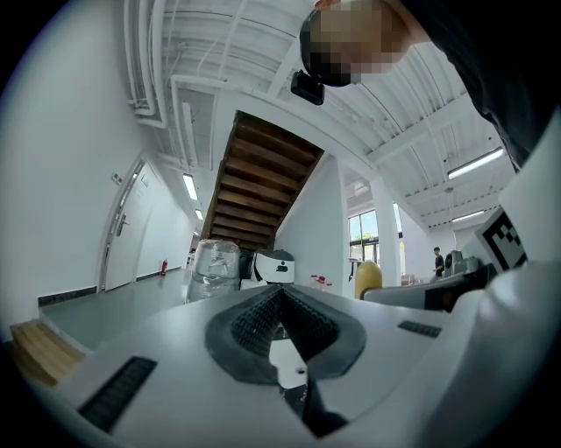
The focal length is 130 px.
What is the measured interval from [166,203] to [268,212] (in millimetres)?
2429

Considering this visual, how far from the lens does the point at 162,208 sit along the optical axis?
2378 mm

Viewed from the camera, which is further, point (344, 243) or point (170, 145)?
point (170, 145)

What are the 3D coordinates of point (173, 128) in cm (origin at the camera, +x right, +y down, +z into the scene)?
(-148.4, -129.6, 129.1)

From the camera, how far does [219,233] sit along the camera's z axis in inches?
92.61

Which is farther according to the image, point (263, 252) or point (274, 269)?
point (263, 252)

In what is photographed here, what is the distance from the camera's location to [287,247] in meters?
2.132

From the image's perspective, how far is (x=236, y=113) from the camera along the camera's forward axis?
118.3 cm

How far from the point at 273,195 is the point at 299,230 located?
2.230 feet

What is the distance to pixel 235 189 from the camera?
1.996 meters

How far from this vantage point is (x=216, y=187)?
1.837 m

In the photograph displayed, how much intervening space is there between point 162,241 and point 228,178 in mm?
2583

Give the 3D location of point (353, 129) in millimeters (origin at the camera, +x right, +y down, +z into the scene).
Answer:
(955, -1204, 1396)

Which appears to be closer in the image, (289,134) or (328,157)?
(289,134)

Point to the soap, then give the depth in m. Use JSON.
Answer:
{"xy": [368, 278], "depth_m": 0.124}

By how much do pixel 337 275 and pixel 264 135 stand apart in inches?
70.40

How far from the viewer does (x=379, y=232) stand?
1.655 metres

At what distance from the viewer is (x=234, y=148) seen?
5.094 feet
